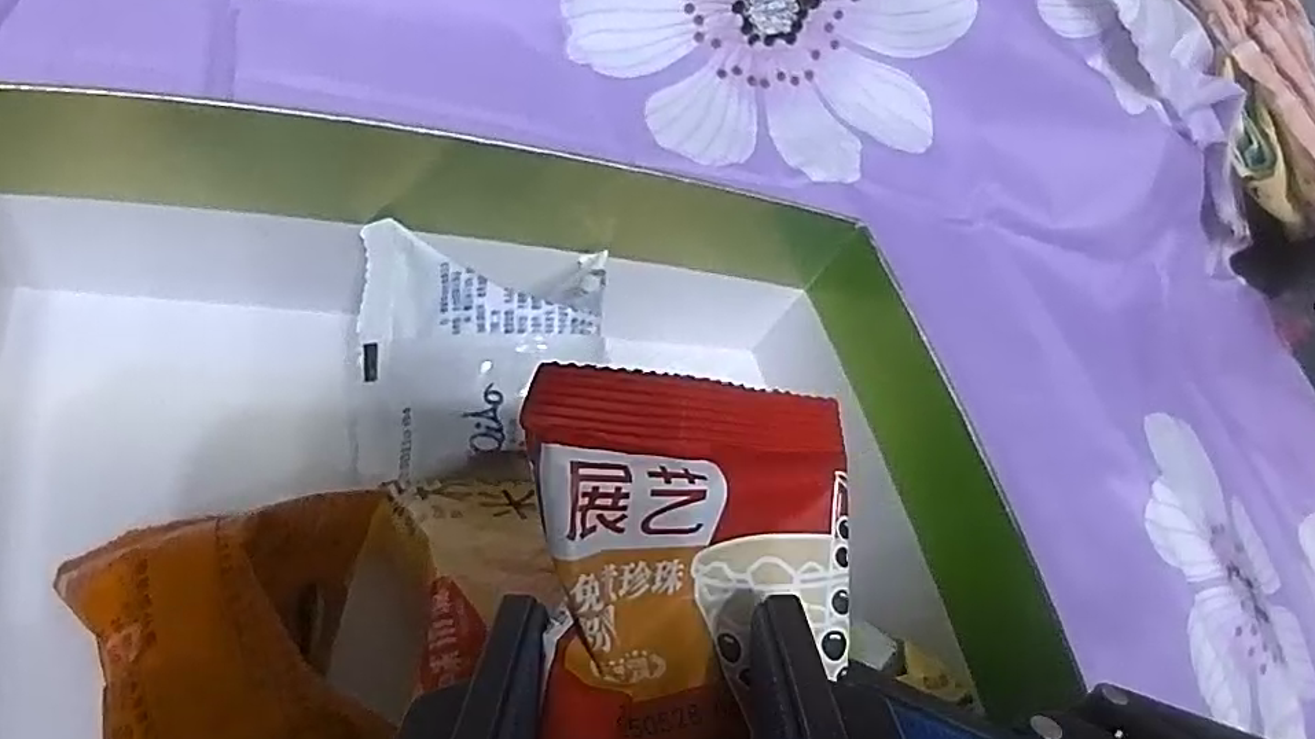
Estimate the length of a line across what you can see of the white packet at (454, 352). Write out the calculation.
True size: about 6.3 cm
Endpoints: (360, 351), (603, 355)
Apparent size = sqrt((603 - 360)^2 + (355 - 351)^2) = 243 px
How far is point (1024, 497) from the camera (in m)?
0.339
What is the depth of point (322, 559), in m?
0.159
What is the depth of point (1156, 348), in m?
0.548
